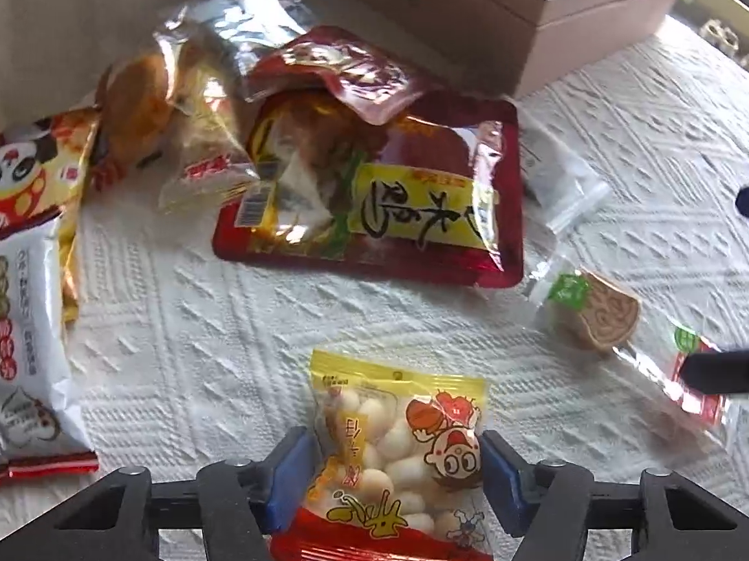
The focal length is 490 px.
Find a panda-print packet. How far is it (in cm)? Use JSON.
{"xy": [25, 170], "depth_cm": 16.9}
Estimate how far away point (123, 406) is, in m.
0.17
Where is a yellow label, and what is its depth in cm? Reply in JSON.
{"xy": [384, 196], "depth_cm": 19.0}
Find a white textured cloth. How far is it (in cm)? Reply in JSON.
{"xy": [682, 157], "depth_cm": 23.6}
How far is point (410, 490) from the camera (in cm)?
13.6
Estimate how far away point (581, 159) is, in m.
0.22
